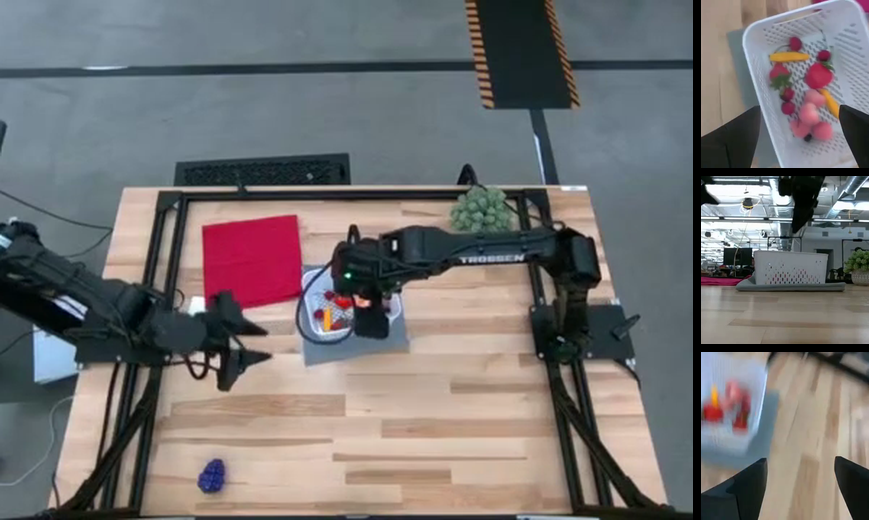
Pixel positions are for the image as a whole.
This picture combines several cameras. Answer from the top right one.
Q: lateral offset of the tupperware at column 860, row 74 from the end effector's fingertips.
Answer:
9.6cm right or so.
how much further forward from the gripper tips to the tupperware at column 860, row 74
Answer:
The tupperware at column 860, row 74 is 11.2cm ahead.
